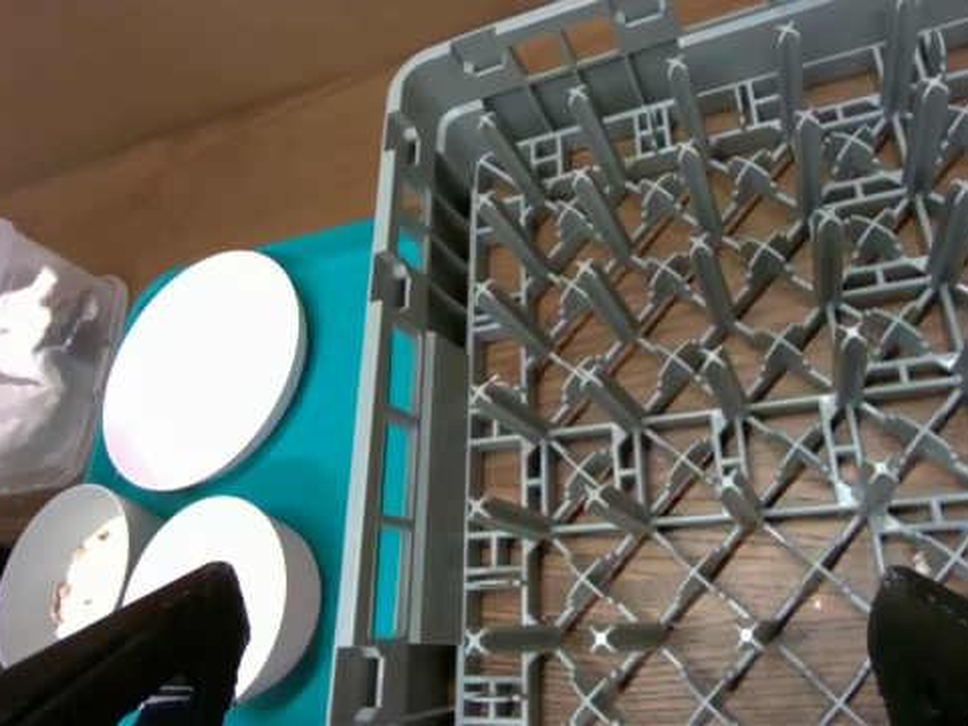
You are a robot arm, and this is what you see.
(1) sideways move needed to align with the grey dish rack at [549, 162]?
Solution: Left: 0.006 m.
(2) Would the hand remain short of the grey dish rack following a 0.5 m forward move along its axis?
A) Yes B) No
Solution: B)
